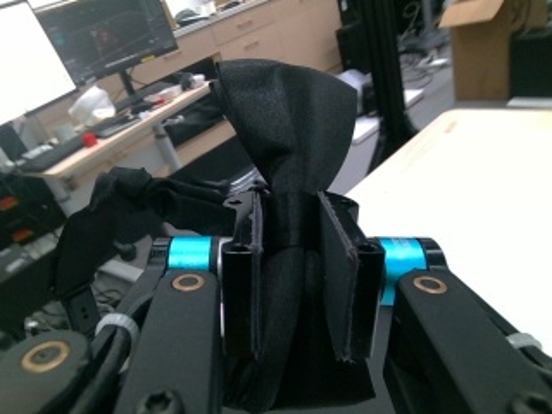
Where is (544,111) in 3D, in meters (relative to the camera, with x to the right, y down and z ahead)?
(0.396, -0.142, 0.577)

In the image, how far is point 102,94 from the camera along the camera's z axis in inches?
61.05

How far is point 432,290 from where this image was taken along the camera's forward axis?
0.213 ft

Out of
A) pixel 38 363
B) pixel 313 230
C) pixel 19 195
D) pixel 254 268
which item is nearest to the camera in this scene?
pixel 38 363

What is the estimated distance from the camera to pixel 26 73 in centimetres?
131.0

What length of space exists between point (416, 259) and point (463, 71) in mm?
2415

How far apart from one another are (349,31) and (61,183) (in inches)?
96.89

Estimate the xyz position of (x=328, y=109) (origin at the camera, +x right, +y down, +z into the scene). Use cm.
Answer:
(1.5, -2.8, 10.8)

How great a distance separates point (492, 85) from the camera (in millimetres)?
2080

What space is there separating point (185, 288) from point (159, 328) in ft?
0.033

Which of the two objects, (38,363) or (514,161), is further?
(514,161)

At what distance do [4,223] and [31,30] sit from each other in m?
1.412

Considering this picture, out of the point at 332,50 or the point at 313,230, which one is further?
the point at 332,50

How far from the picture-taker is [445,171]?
506 millimetres

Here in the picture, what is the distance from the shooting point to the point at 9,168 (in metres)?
1.301

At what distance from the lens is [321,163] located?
0.101m

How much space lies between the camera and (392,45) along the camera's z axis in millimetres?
1317

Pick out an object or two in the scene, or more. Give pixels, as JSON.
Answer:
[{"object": "black bow tie", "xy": [283, 130]}]
